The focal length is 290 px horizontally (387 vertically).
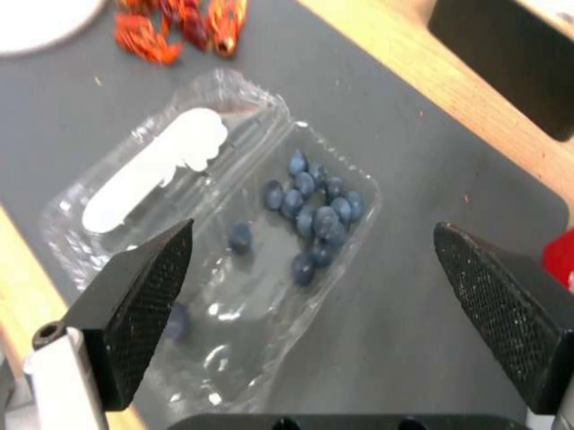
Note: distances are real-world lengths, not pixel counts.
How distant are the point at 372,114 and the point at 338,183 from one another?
0.351ft

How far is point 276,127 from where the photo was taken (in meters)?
0.309

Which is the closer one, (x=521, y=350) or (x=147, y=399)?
(x=521, y=350)

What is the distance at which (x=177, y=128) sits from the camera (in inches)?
9.94

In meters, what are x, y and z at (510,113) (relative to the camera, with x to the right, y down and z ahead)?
(0.303, -0.106, 0.386)

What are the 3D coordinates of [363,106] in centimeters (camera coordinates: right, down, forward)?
(9.2, -9.9, 34.5)

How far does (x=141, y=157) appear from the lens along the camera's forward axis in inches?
9.29

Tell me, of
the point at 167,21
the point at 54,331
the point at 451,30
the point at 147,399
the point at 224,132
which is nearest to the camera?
the point at 54,331

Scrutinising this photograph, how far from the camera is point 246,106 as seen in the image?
314mm

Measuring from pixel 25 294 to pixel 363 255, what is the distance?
0.863ft

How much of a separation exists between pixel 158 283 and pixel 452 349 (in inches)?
9.32

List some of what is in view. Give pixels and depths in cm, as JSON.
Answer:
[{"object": "lid", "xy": [155, 173], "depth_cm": 23.1}, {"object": "container", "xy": [287, 240], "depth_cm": 25.5}]

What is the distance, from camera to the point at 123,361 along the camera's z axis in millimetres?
73

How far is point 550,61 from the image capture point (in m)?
0.351

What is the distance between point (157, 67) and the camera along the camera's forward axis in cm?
31.7

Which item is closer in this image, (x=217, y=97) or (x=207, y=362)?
(x=207, y=362)

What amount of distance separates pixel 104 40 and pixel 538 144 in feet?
1.761

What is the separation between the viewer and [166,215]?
0.791 ft
